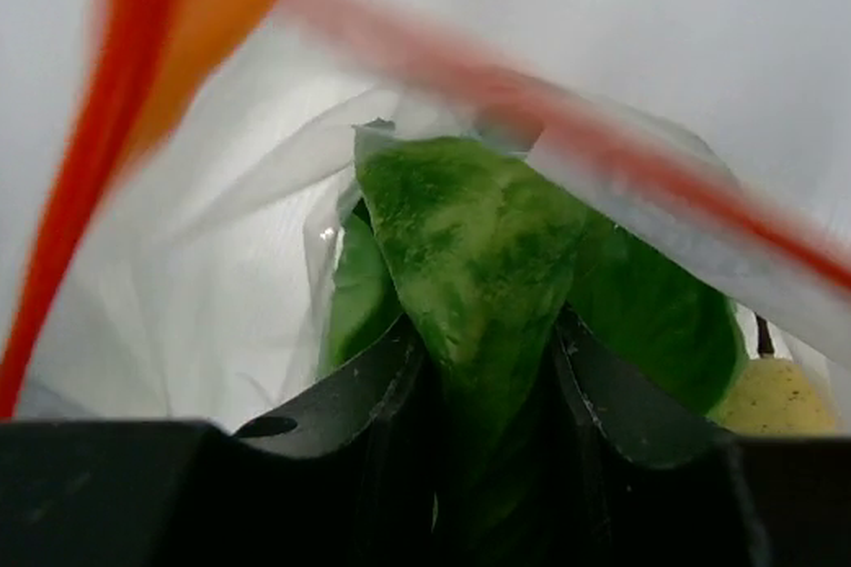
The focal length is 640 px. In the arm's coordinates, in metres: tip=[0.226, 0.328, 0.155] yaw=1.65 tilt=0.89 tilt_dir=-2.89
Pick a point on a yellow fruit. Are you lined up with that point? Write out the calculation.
Yellow fruit: pixel (778, 386)
Going straight down, the gripper lands at: (559, 259)
Gap right in the picture ≈ 0.088 m
Gap up in the picture ≈ -0.045 m
Picture right, in the arm's axes = (cos(yaw), sin(yaw)) = (cos(1.65), sin(1.65)) = (-0.079, 0.997)
Picture up, in the arm's axes = (-sin(yaw), cos(yaw)) = (-0.997, -0.079)
Move = gap right * picture right + gap up * picture up = 0.088 * (-0.079, 0.997) + (-0.045) * (-0.997, -0.079) = (0.038, 0.091) m
Target = tip + move = (0.226, 0.328) + (0.038, 0.091) = (0.264, 0.419) m
Distance to move = sqrt(0.038^2 + 0.091^2) = 0.099 m
Lined up (within 0.02 m)? 0.099 >= 0.02, so no
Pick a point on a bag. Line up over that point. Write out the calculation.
Bag: pixel (190, 312)
Going straight down, the gripper lands at: (559, 259)
Gap right in the picture ≈ -0.189 m
Gap up in the picture ≈ -0.032 m
Picture right, in the arm's axes = (cos(yaw), sin(yaw)) = (cos(1.65), sin(1.65)) = (-0.079, 0.997)
Picture up, in the arm's axes = (-sin(yaw), cos(yaw)) = (-0.997, -0.079)
Move = gap right * picture right + gap up * picture up = -0.189 * (-0.079, 0.997) + (-0.032) * (-0.997, -0.079) = (0.047, -0.186) m
Target = tip + move = (0.226, 0.328) + (0.047, -0.186) = (0.273, 0.142) m
Distance to move = sqrt(0.047^2 + (-0.186)^2) = 0.192 m
Lined up already (within 0.02 m)? 0.192 >= 0.02, so no
